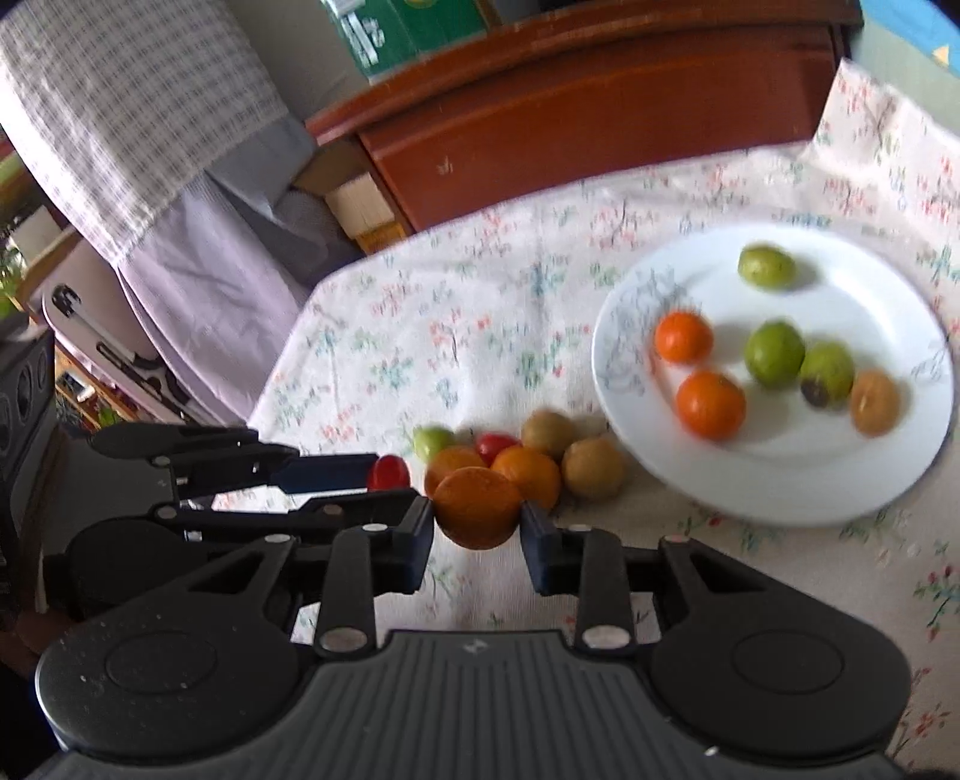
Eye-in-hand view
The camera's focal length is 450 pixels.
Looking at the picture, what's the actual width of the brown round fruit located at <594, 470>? Roughly 2.8 cm.
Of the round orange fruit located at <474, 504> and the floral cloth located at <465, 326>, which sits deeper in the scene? The floral cloth.
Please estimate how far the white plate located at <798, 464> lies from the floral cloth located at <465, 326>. Roughly 23.3 cm.
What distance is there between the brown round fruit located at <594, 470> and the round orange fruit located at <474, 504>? Roughly 6.8 cm.
